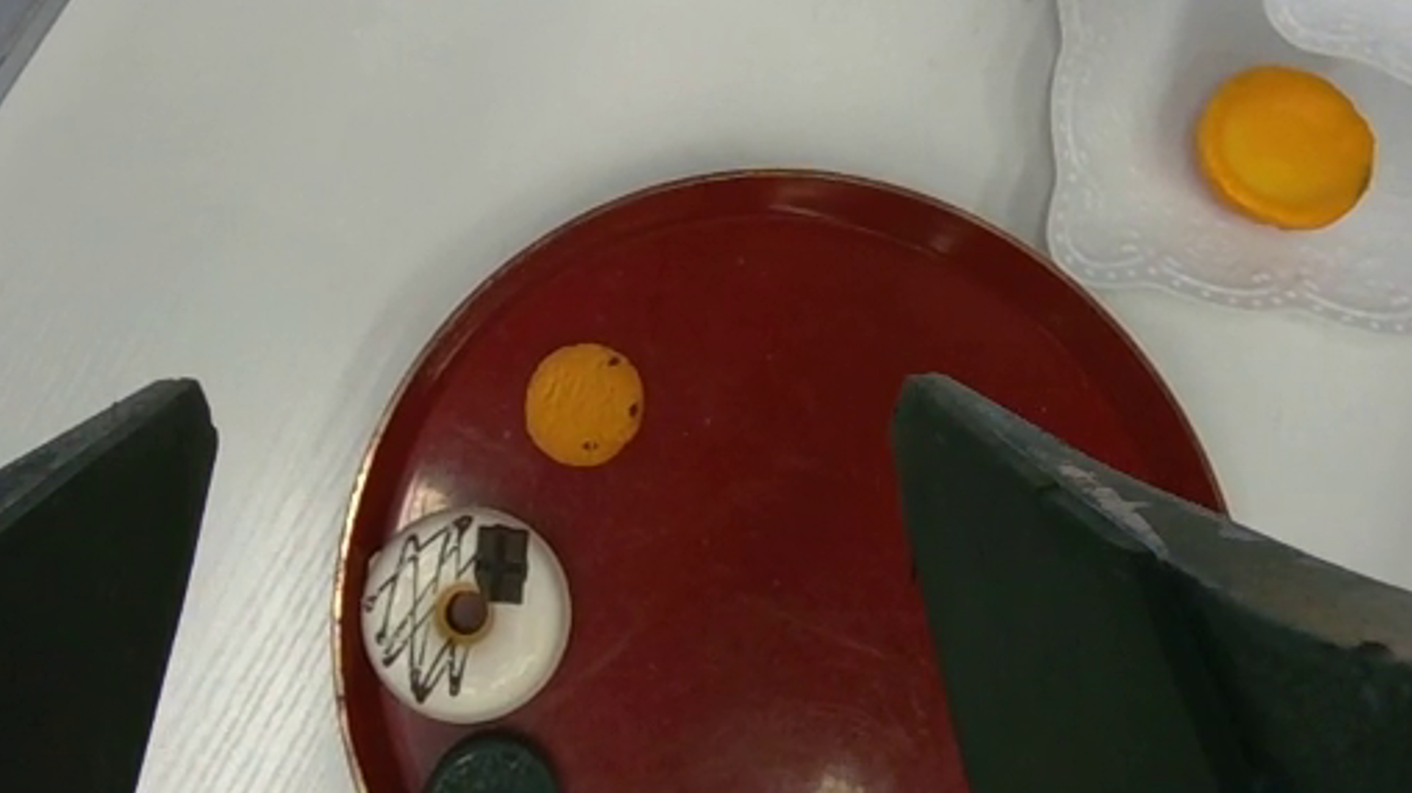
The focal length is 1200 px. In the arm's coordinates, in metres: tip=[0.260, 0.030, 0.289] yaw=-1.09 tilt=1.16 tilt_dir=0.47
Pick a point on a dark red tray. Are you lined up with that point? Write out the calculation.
Dark red tray: pixel (739, 713)
Going straight down, the gripper lands at: (532, 526)
Offset right in the image ≈ 0.070 m
Offset up in the image ≈ -0.061 m
Image right, in the arm's axes = (cos(yaw), sin(yaw)) = (cos(-1.09), sin(-1.09)) = (0.462, -0.887)
Image up, in the arm's axes = (-sin(yaw), cos(yaw)) = (0.887, 0.462)
Move = offset right × image right + offset up × image up = 0.070 × (0.462, -0.887) + (-0.061) × (0.887, 0.462) = (-0.022, -0.090) m
Goal = tip + move = (0.260, 0.030) + (-0.022, -0.090) = (0.238, -0.060) m
Distance to move = √((-0.022)² + (-0.090)²) = 0.093 m
Lined up (within 0.02 m)? 0.093 ≥ 0.02, so no
